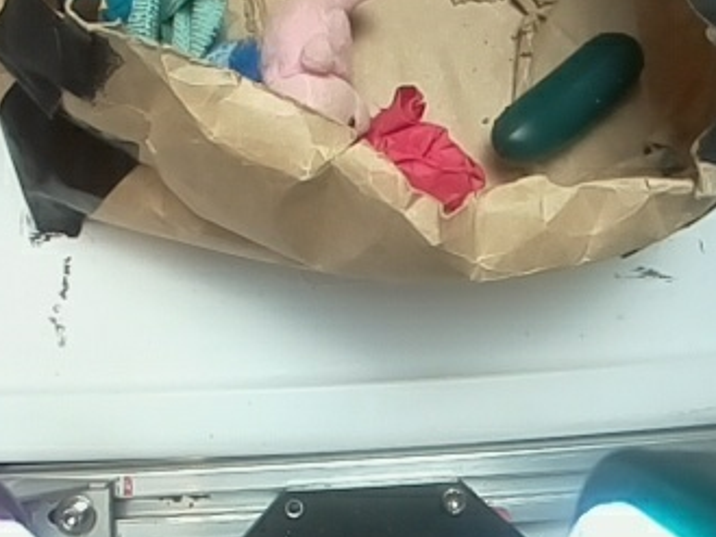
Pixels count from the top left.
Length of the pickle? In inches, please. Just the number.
2.8
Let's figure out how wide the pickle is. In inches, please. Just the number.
1.1
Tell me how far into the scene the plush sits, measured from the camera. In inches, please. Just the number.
10.2
